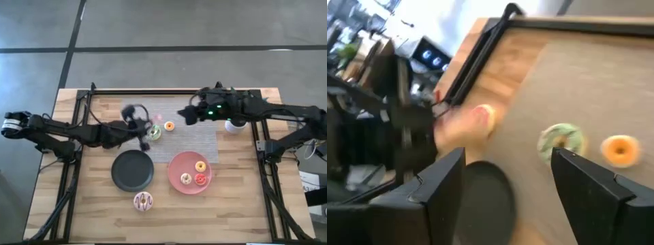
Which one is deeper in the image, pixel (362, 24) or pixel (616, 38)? In this photo, of pixel (616, 38) and pixel (362, 24), the more distant one is pixel (362, 24).
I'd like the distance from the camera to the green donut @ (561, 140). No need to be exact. The distance from the camera to the green donut @ (561, 140) is 379 mm.
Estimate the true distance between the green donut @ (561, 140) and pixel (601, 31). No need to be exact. In the real scene, the green donut @ (561, 140) and pixel (601, 31) are separated by 233 mm, point to point.
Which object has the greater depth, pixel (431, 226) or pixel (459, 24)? Comparing how far pixel (431, 226) and pixel (459, 24) are from the camera, the farther is pixel (459, 24).
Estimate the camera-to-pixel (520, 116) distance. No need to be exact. Looking through the camera, pixel (520, 116) is about 492 mm away.
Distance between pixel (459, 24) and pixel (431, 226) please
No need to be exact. As the crow flies, pixel (459, 24) to pixel (431, 226) is 2888 mm.
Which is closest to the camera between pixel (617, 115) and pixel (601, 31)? Between pixel (601, 31) and pixel (617, 115), the nearer to the camera turns out to be pixel (617, 115).
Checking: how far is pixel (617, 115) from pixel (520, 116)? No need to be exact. The direct distance between pixel (617, 115) and pixel (520, 116) works out to 194 mm.
